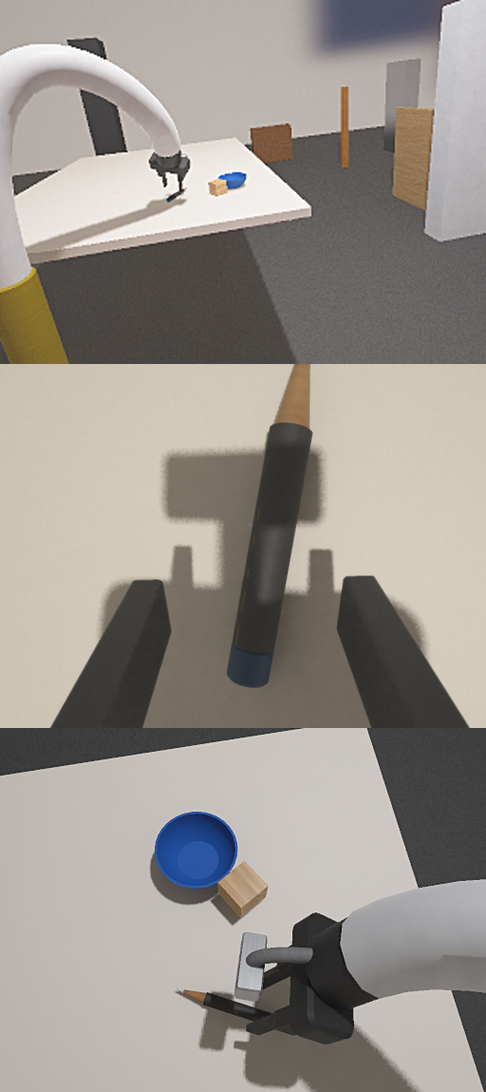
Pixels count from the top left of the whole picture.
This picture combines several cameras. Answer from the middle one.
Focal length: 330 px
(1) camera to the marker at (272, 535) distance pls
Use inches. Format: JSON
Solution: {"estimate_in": 4.3}
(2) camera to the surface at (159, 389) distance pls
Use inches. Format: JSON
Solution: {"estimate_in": 5.7}
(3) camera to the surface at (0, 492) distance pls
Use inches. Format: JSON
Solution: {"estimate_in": 6.7}
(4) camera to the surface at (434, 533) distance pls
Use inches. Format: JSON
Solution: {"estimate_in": 4.3}
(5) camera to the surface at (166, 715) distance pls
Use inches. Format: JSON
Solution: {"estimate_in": 5.4}
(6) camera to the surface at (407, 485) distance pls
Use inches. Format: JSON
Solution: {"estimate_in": 4.4}
